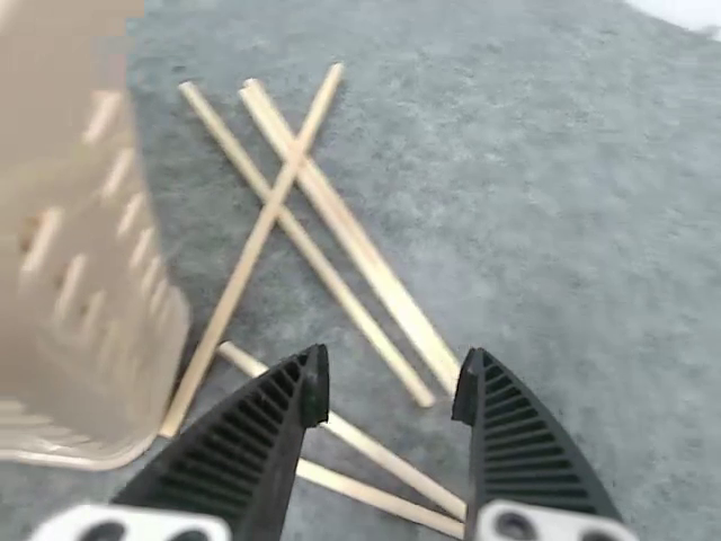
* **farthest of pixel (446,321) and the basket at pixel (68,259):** Pixel (446,321)
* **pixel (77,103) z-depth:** 9.2 cm
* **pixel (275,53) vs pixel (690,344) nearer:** Pixel (690,344)
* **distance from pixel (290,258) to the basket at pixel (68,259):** 13.3 cm
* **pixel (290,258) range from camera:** 23.4 cm
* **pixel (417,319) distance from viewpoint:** 22.9 cm
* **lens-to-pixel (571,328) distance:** 24.6 cm
